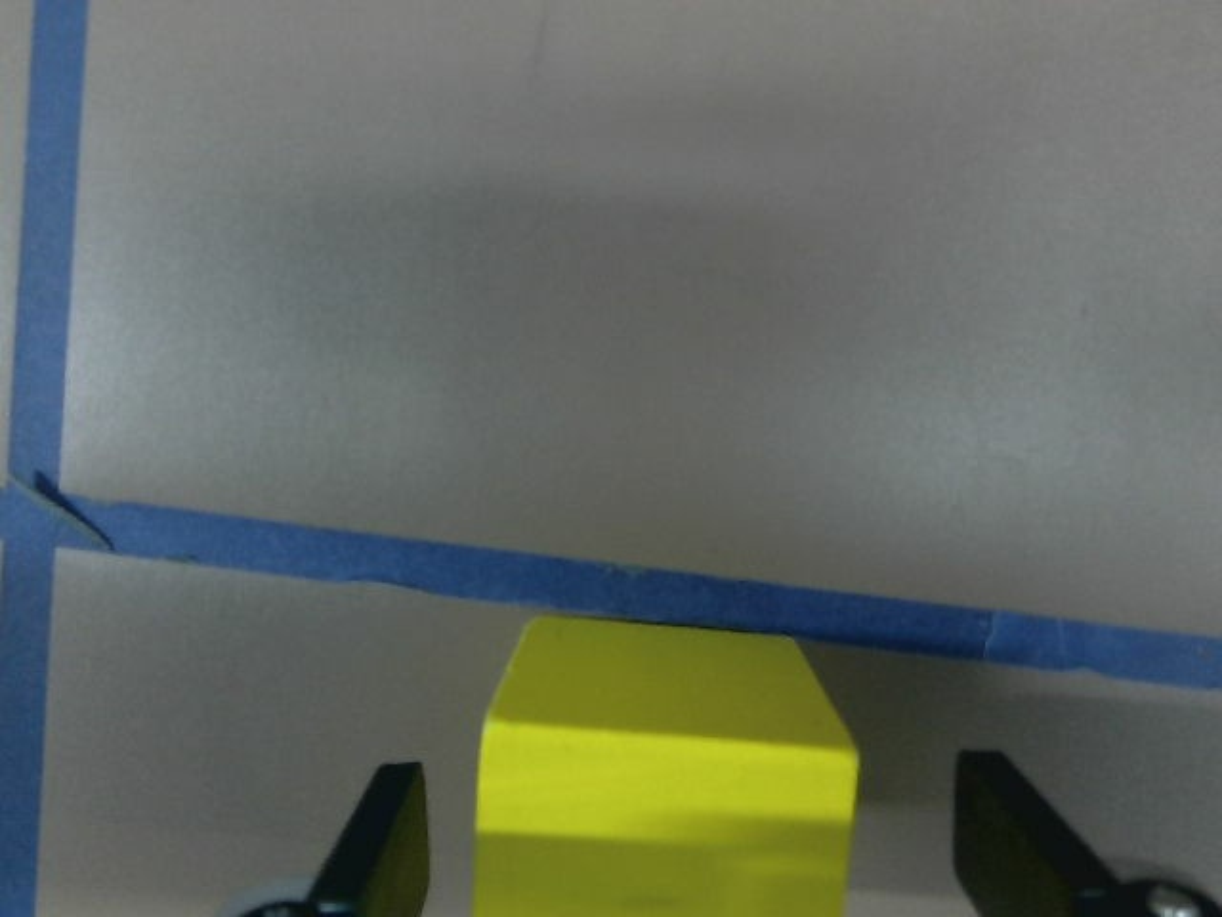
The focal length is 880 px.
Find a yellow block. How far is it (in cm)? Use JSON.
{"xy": [667, 774], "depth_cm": 12.2}
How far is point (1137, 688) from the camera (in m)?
0.17
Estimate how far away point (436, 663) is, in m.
0.17
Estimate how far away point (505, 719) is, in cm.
12.3
